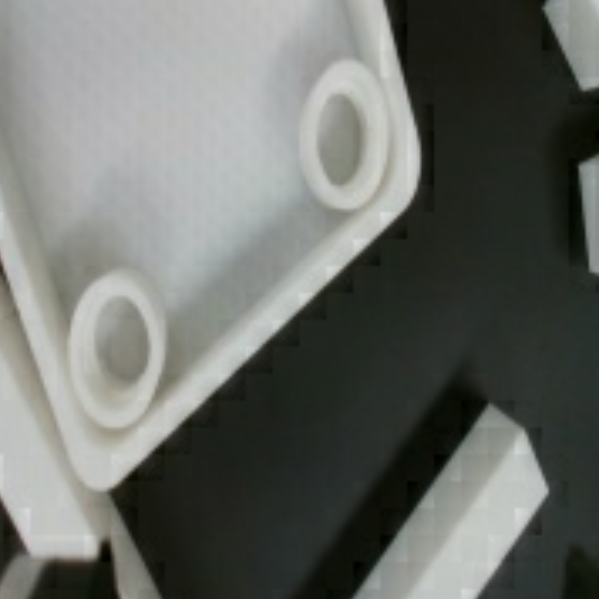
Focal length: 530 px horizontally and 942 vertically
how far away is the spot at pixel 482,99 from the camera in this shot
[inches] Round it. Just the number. 10
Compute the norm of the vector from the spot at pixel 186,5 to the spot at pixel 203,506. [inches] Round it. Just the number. 5
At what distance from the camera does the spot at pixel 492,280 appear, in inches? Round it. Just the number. 10
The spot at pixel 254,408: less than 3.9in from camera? No.
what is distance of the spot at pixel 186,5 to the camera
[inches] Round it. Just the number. 9
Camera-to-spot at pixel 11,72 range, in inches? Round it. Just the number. 8
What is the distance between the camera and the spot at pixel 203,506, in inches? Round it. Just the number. 9
